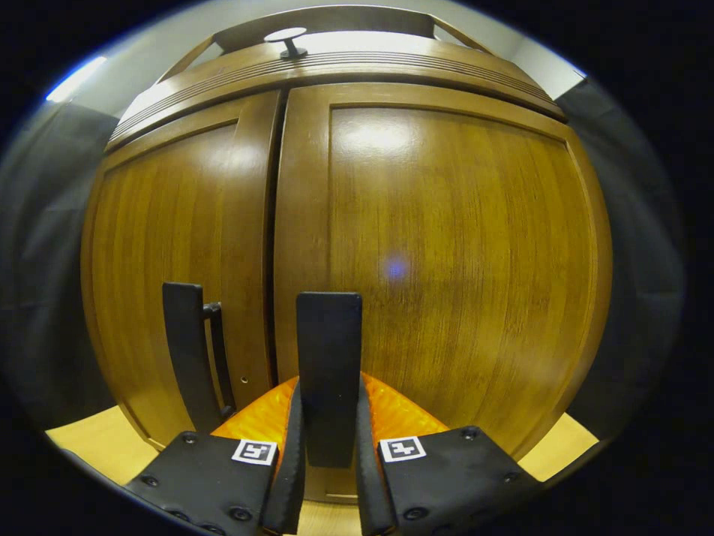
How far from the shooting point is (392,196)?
5.37 inches

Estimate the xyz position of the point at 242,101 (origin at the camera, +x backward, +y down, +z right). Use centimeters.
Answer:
(-14.0, -16.3, -9.0)

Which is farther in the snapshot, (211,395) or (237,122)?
(237,122)

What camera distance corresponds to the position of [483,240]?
13.4 cm

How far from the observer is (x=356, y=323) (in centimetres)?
10.4

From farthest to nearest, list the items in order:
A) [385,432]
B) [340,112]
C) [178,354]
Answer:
1. [340,112]
2. [178,354]
3. [385,432]

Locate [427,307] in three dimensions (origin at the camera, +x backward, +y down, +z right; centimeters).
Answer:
(-13.6, 2.6, 4.2)

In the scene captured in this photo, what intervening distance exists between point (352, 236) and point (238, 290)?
0.08 meters

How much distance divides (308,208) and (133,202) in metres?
0.18

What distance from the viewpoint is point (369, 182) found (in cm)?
13.7

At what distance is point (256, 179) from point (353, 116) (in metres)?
0.08

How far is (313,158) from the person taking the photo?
138 mm

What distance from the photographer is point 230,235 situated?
0.14 meters

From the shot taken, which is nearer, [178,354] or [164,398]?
[178,354]

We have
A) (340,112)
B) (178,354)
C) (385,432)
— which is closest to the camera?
(385,432)

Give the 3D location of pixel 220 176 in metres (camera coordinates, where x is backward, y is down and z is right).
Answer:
(-0.141, -0.076, -0.095)

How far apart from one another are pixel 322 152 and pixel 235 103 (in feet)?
0.36

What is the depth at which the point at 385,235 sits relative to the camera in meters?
0.14

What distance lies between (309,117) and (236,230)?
10.5 cm

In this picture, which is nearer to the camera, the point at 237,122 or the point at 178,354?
the point at 178,354

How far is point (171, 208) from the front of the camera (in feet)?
0.47

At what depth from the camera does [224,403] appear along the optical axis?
0.13 m

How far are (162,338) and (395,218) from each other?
0.21 metres
